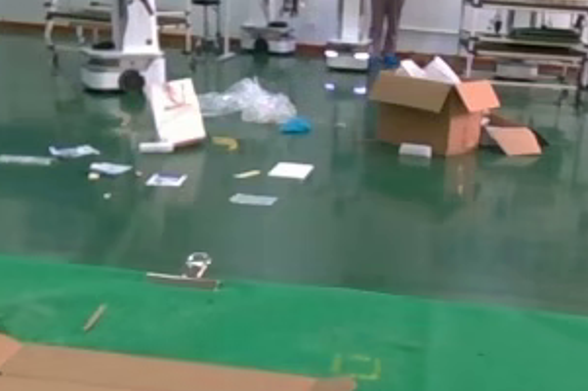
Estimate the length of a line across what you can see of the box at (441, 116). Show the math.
Real size ≈ 55.9 cm
Edge pixels: (378, 110), (481, 120)
Size in the image = sqrt((481 - 378)^2 + (120 - 110)^2) = 103 px
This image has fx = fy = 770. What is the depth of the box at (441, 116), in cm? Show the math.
Depth = focal length * real size / size in the image = 770 * 55.9 / 103 = 417.9 cm
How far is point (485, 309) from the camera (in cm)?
74.0
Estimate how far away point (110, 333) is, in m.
0.652
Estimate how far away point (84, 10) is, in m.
5.387
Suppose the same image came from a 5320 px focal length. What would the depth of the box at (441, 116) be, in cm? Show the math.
Depth = focal length * real size / size in the image = 5320 * 55.9 / 103 = 2887.3 cm
